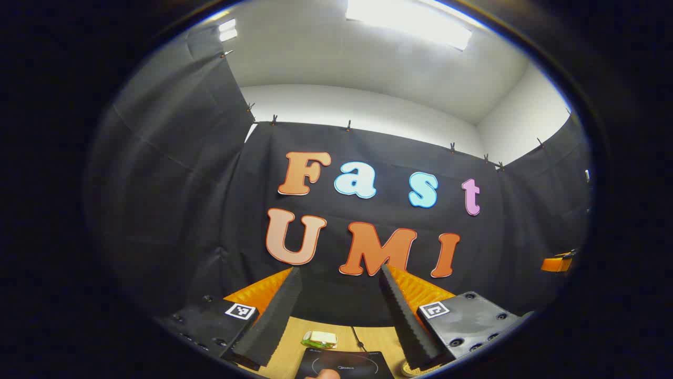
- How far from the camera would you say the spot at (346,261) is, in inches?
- about 28.9 in
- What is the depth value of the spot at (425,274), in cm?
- about 68.0 cm
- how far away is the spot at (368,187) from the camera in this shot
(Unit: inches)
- about 35.5 in
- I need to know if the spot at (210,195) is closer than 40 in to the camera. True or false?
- true
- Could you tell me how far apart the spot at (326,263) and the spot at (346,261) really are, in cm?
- about 9.6 cm
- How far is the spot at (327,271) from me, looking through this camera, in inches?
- about 28.3 in
